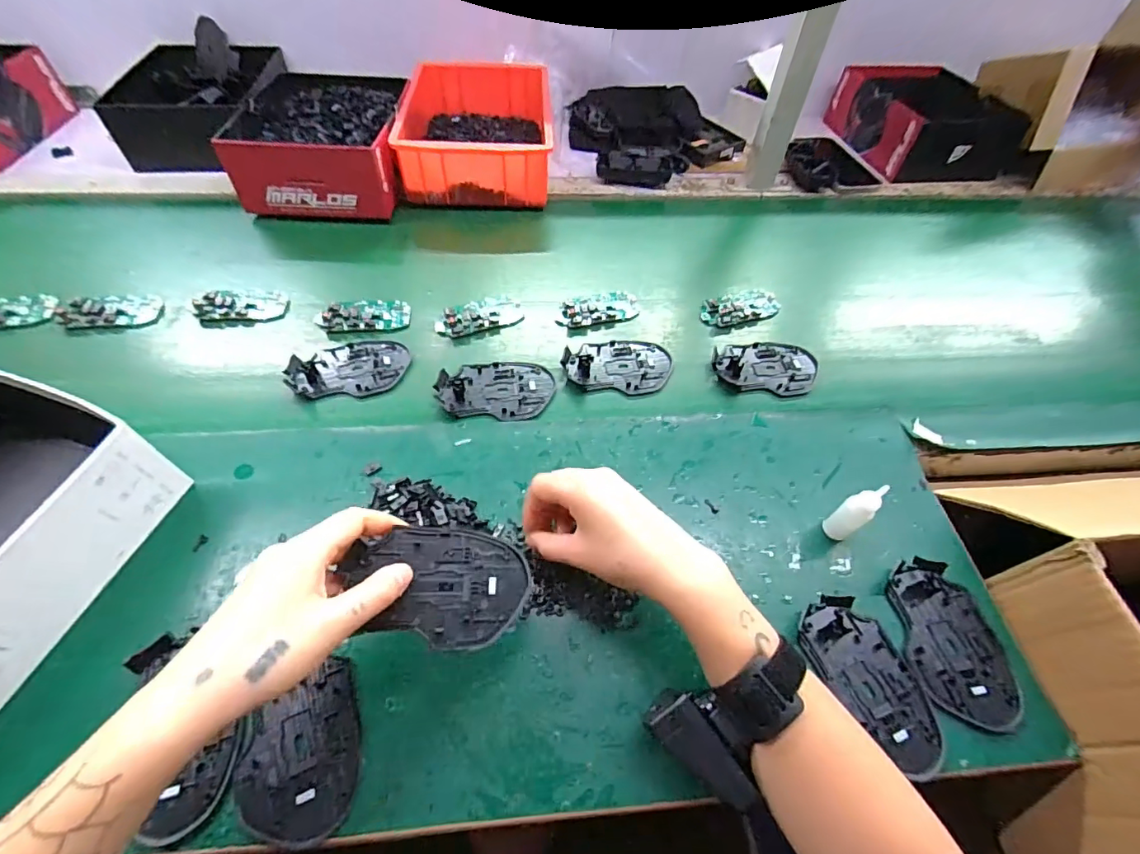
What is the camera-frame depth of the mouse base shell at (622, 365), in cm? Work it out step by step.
Edge pixels: (560, 362), (672, 368)
Real size parallel to the image plane ≈ 12.0 cm
Size in pixels = √((672 - 560)² + (368 - 362)²) = 112 px
Focal length ≈ 500 px
Distance = focal length × real size / size in pixels = 500 × 12.0 / 112 = 53.6 cm
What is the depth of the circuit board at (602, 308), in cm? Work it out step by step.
Edge pixels: (555, 321), (639, 309)
Real size parallel to the image plane ≈ 9.8 cm
Size in pixels = √((639 - 555)² + (321 - 309)²) = 85 px
Distance = focal length × real size / size in pixels = 500 × 9.8 / 85 = 57.6 cm
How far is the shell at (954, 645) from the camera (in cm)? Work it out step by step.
Edge pixels: (900, 561), (1002, 733)
Real size parallel to the image plane ≈ 15.1 cm
Size in pixels = √((1002 - 900)² + (733 - 561)²) = 200 px
Distance = focal length × real size / size in pixels = 500 × 15.1 / 200 = 37.8 cm
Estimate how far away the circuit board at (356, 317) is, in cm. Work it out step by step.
Edge pixels: (313, 318), (411, 315)
Real size parallel to the image plane ≈ 10.9 cm
Size in pixels = √((411 - 313)² + (318 - 315)²) = 98 px
Distance = focal length × real size / size in pixels = 500 × 10.9 / 98 = 55.6 cm
